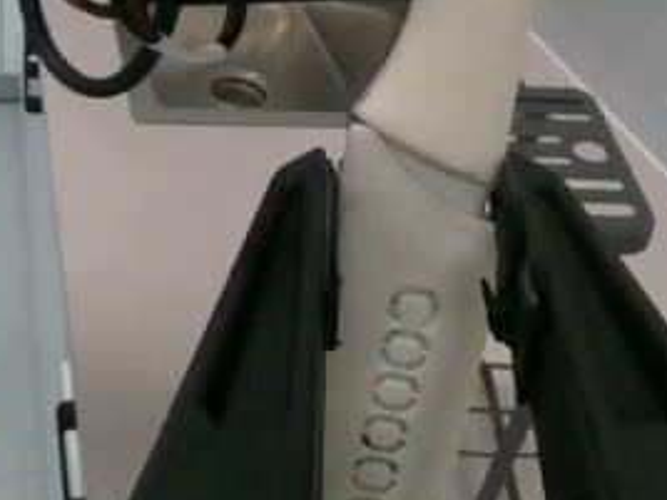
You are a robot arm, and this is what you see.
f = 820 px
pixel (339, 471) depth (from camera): 5.2 in.
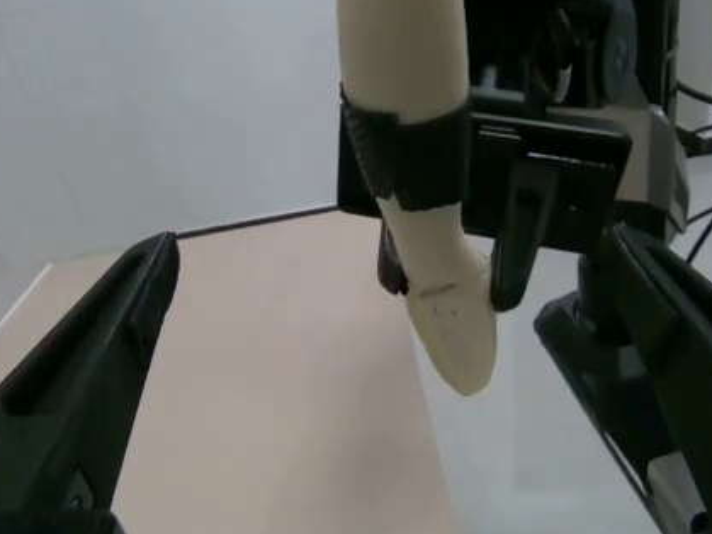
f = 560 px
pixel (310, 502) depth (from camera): 17.8 in.
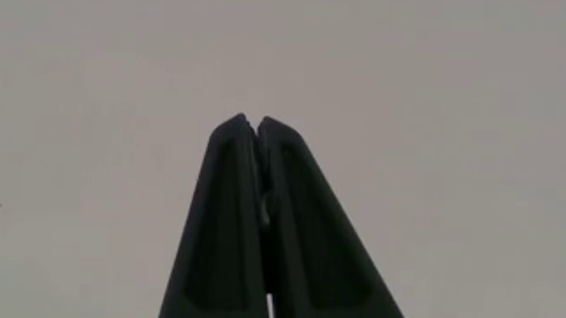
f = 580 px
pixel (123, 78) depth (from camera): 19.3 in.
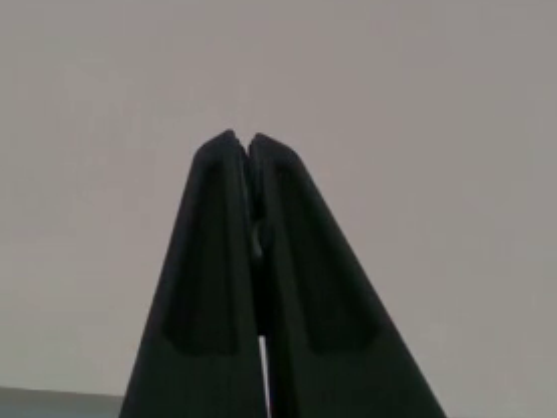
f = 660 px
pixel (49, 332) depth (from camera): 13.2 in.
